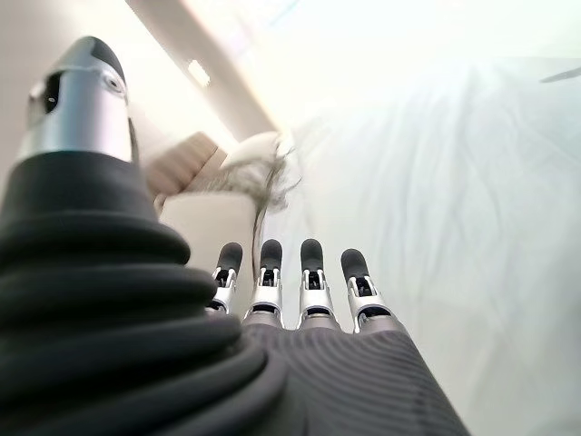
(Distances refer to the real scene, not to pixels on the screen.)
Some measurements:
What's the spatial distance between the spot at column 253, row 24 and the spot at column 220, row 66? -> 0.41 meters
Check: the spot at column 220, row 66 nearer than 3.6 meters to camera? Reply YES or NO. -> YES
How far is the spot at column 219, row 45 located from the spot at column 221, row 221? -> 1.94 meters
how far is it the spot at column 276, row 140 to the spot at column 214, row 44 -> 1.30 meters
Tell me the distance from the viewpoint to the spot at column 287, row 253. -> 0.63 meters
